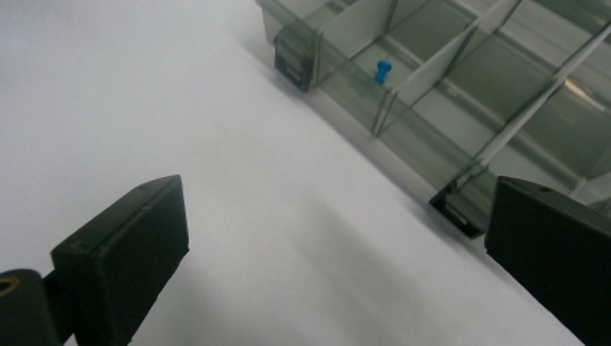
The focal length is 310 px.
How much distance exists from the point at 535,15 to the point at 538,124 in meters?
0.10

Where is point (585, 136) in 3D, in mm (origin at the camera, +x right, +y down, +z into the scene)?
(135, -18, 150)

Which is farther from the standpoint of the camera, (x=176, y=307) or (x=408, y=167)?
(x=408, y=167)

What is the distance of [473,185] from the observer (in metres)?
0.13

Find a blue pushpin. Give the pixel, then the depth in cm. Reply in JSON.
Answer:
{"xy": [384, 69], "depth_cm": 18.7}

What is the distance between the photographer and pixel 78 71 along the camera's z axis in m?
0.19

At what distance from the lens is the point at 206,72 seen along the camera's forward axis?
0.19 meters

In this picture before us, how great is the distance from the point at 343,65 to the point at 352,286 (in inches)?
4.12

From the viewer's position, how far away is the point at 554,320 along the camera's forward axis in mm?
142

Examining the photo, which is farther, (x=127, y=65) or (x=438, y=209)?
(x=127, y=65)

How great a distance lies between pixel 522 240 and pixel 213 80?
174 mm

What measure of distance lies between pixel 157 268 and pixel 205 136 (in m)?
0.11

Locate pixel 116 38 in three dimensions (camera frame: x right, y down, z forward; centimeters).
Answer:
(-12.4, -8.8, 20.4)

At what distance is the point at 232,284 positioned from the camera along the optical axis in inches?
5.78

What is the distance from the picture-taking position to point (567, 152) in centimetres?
16.3

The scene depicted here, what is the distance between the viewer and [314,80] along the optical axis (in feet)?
0.59

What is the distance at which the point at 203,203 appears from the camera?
16.2 cm

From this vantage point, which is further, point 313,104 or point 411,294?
point 313,104
